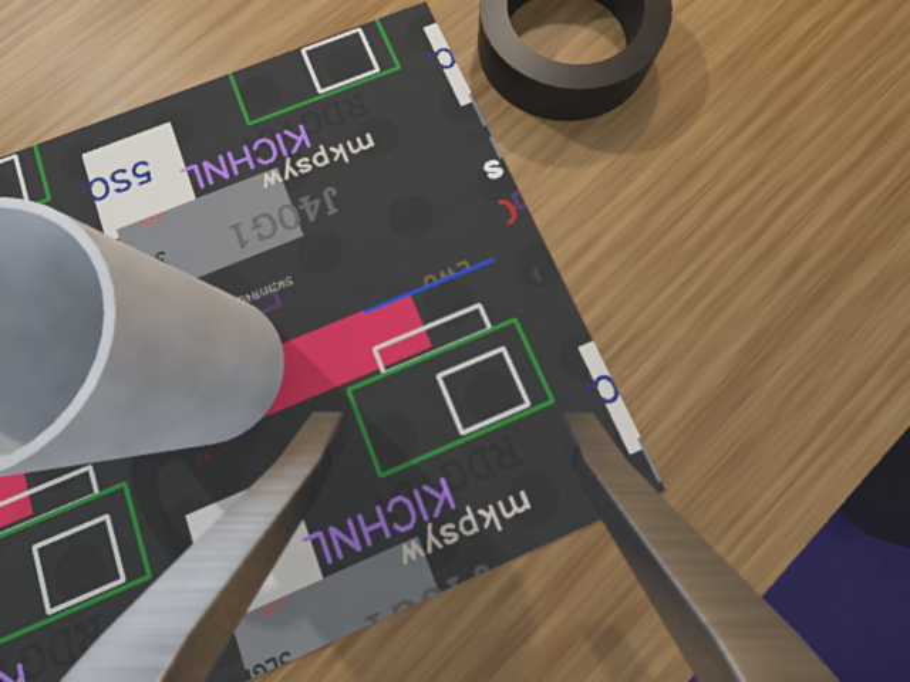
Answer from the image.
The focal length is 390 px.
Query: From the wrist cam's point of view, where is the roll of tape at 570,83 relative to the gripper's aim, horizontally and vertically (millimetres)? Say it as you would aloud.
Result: sixty-two millimetres to the right / one hundred fourteen millimetres up
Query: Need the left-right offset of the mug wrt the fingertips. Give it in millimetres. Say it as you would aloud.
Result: ninety-two millimetres to the left
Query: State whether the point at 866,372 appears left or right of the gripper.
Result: right
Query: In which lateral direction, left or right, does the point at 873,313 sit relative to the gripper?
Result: right
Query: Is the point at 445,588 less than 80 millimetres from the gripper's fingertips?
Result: nope
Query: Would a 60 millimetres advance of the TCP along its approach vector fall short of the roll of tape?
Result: yep
